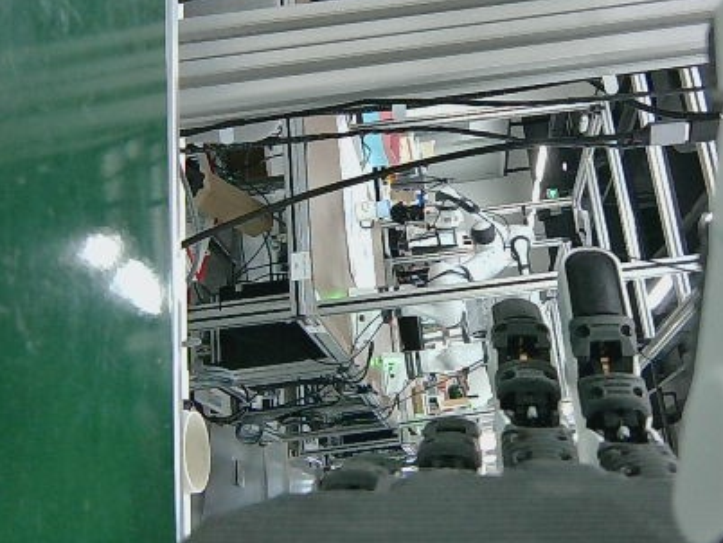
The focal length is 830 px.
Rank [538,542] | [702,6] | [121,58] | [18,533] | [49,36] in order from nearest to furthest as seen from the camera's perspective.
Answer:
[538,542] → [18,533] → [49,36] → [121,58] → [702,6]

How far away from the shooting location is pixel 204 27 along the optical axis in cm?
52.7

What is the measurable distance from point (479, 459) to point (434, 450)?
0.044 ft

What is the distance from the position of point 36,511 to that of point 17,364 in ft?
0.120

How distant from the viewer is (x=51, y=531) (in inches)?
8.70

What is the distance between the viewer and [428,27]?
0.509 metres

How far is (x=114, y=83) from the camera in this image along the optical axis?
302 millimetres

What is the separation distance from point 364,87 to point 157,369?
26.0 centimetres

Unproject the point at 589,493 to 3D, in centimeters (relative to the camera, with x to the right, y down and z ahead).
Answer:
(2.7, 2.7, 9.8)

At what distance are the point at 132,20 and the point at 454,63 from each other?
9.02 inches

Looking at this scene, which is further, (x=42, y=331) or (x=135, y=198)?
(x=135, y=198)

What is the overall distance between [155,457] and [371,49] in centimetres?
29.9

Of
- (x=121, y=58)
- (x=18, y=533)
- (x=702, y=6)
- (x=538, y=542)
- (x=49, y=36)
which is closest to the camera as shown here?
(x=538, y=542)

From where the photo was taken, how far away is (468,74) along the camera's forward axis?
1.657ft

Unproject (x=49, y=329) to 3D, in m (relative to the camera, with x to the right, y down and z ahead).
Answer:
(-0.083, 0.015, 0.233)

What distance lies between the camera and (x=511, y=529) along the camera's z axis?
0.301 feet

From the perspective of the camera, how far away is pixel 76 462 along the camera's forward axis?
0.789 ft

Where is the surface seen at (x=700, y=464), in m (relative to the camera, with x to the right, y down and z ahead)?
(0.030, 0.017, 0.073)

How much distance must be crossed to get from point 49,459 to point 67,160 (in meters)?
0.086

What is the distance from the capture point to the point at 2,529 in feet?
0.652

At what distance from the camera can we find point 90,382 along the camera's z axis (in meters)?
0.255

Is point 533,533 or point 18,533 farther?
point 18,533

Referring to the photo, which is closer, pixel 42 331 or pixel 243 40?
pixel 42 331
